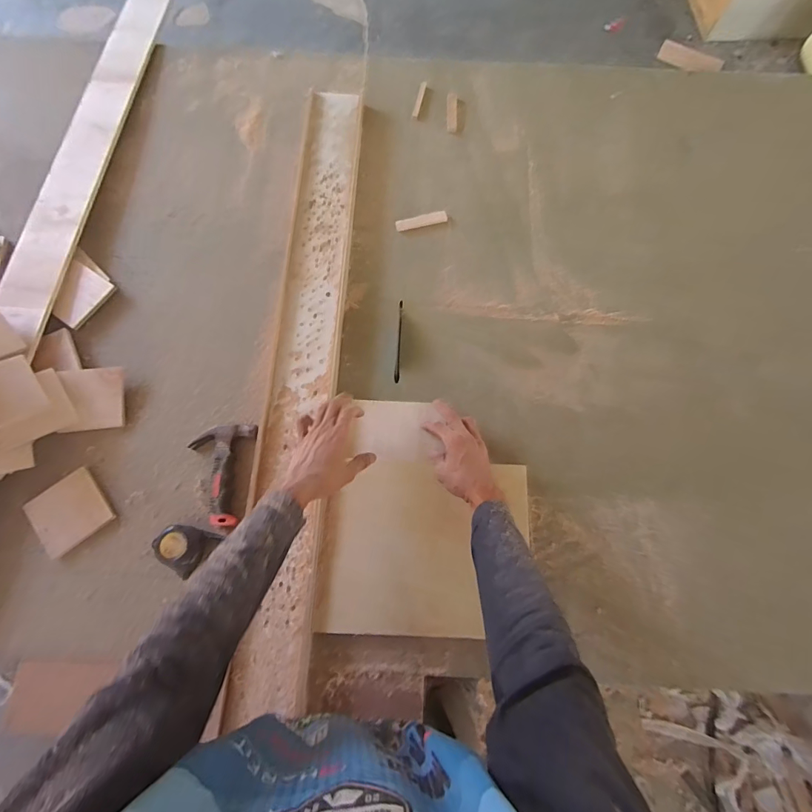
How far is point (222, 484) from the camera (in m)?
0.650
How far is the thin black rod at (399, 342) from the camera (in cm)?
74.3
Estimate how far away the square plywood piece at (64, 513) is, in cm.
64.2
